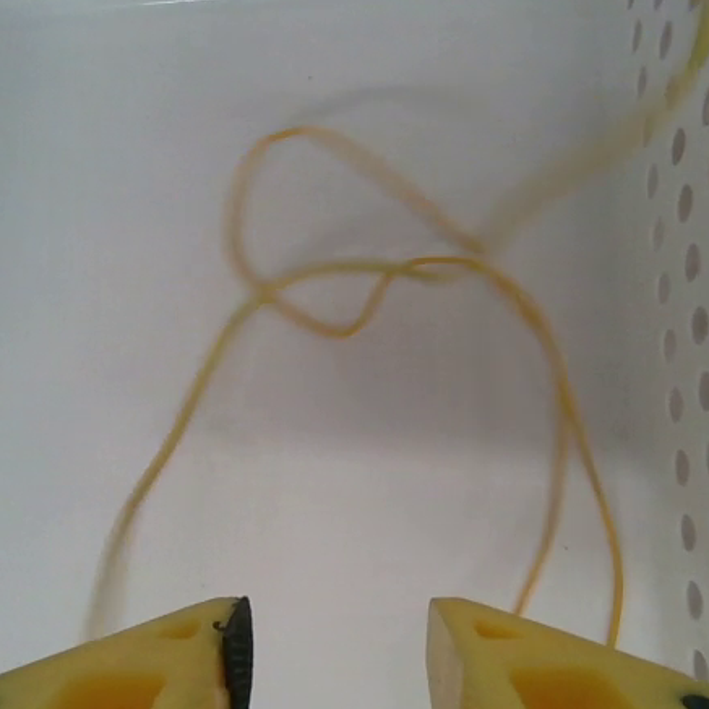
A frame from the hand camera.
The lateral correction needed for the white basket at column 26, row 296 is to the left.
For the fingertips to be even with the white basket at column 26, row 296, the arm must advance 12.0 cm.
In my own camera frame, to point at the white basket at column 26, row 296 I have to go up.
